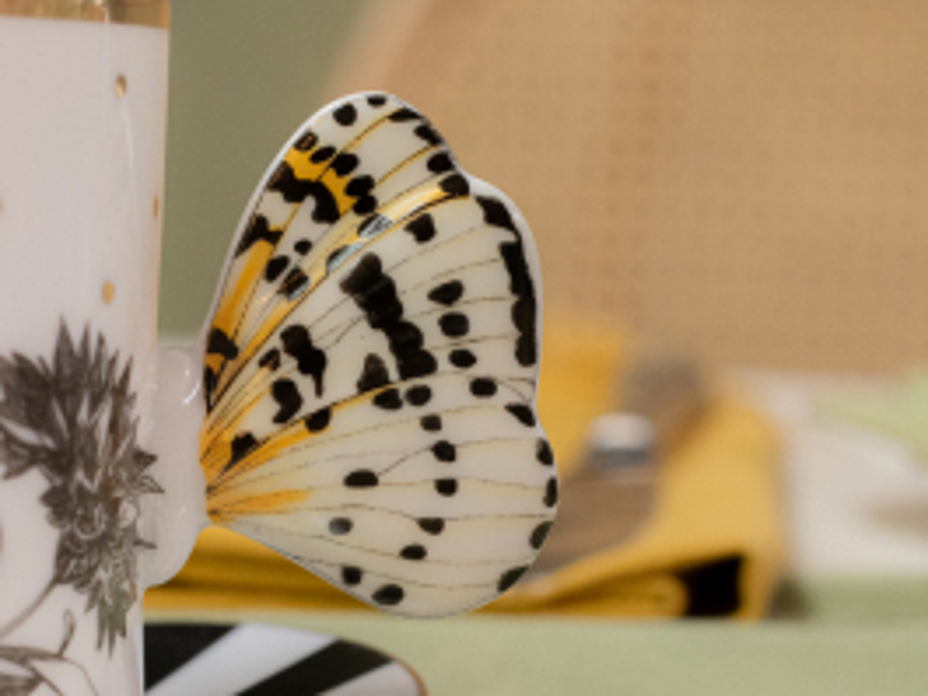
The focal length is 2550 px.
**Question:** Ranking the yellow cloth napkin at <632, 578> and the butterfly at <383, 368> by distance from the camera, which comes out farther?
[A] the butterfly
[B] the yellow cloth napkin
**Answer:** B

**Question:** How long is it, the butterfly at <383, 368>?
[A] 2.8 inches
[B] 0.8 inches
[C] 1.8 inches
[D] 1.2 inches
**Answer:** A

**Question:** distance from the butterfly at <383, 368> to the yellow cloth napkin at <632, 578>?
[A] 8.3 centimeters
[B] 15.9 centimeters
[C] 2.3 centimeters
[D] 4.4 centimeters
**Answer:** B

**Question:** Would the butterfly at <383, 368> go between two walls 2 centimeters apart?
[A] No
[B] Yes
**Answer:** A

